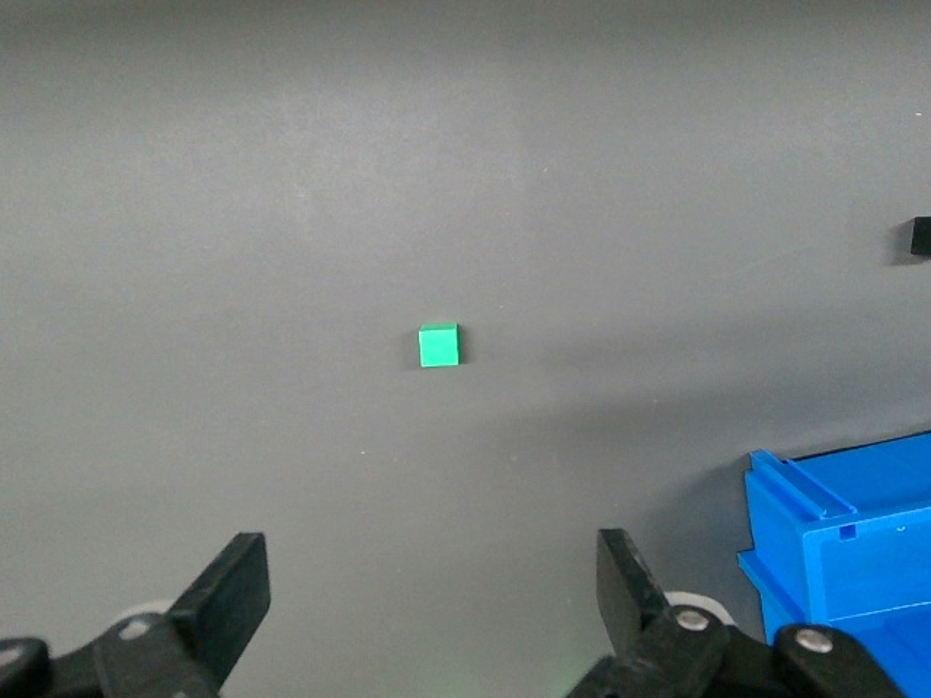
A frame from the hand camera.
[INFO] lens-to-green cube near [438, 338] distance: 54 cm
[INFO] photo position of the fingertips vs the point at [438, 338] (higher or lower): lower
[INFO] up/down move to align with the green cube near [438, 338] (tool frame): up by 5 cm
